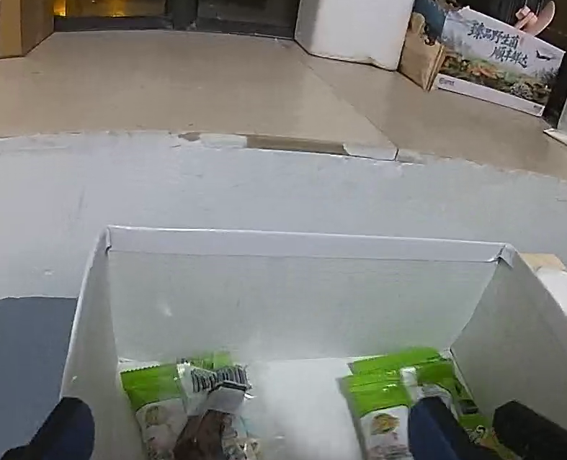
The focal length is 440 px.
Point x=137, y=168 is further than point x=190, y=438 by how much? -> About 11.4 cm.
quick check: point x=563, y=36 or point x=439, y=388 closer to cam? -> Point x=439, y=388.
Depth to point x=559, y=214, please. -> About 50.0 cm.
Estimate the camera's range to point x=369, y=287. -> About 29.7 cm.
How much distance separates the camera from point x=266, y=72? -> About 56.2 cm.
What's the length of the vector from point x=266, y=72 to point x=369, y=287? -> About 37.1 cm.
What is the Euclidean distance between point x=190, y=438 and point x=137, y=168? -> About 21.6 cm.
